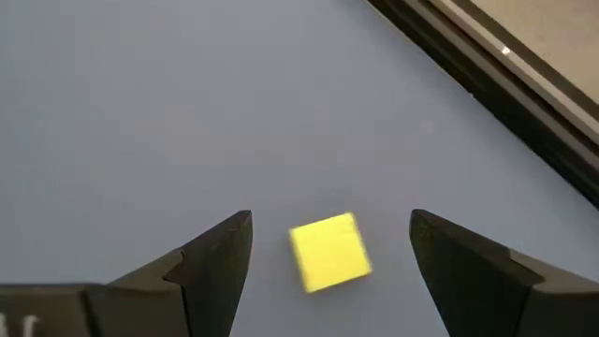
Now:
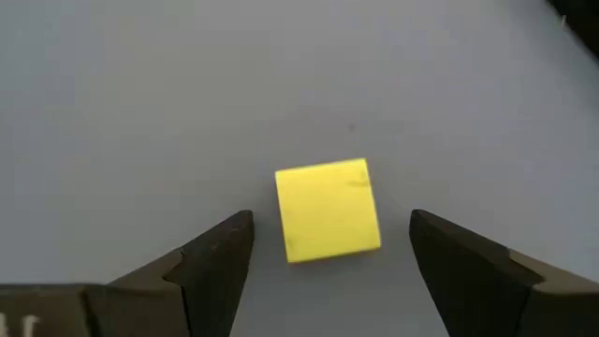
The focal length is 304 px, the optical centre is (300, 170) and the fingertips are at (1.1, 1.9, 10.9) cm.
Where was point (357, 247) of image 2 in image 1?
[354, 274]
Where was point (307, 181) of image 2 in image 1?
[312, 232]
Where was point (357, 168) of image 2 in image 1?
[346, 219]
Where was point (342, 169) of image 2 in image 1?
[335, 221]
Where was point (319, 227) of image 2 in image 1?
[325, 263]
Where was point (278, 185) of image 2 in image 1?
[293, 237]
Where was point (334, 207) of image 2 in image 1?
[333, 248]
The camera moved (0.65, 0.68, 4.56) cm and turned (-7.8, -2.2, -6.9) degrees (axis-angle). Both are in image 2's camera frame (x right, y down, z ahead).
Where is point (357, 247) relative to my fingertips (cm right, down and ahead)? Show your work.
Same point in image 1: (354, 274)
Lens distortion: small
Without the rotation = (354, 274) rotated by (7.8, 2.2, 6.9) degrees = (354, 236)
Disparity in y = 236 - 247 = -11 px
Pixels from centre = 236 - 170 = 66 px
Depth = (focal length * move down - pixels from centre * move ahead) / disparity = (304 * 0.68 - 66 * 4.56) / (-11) = (206.72 - 300.96) / (-11) = -94.24 / (-11) = 8.6 cm
Right of the camera = (x - centre x) * depth / focal length = (357 - 300) * 8.6 / 304 = 1.6 cm
Down from the camera = (y - centre y) * depth / focal length = (247 - 170) * 8.6 / 304 = 2.2 cm
From the fingertips = (right, down, depth) - fingertips = (1.6, 2.2, 8.6) - (1.1, 1.9, 10.9) = (0.5, 0.3, -2.3) cm
Would the fingertips close on that exact spot? yes
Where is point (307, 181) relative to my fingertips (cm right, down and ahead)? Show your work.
Same point in image 1: (312, 232)
Lens distortion: small
Without the rotation = (312, 232) rotated by (7.8, 2.2, 6.9) degrees = (318, 192)
Disparity in x = 318 - 307 = 11 px
Pixels from centre = 318 - 300 = 18 px
Depth = (focal length * move right - pixels from centre * move ahead) / disparity = (304 * 0.65 - 18 * 4.56) / 11 = (197.6 - 82.08) / 11 = 115.52 / 11 = 10.5 cm
Right of the camera = (x - centre x) * depth / focal length = (307 - 300) * 10.5 / 304 = 0.2 cm
Down from the camera = (y - centre y) * depth / focal length = (181 - 170) * 10.5 / 304 = 0.4 cm
From the fingertips = (right, down, depth) - fingertips = (0.2, 0.4, 10.5) - (1.1, 1.9, 10.9) = (-0.9, -1.5, -0.4) cm
Would the fingertips close on that exact spot? maybe
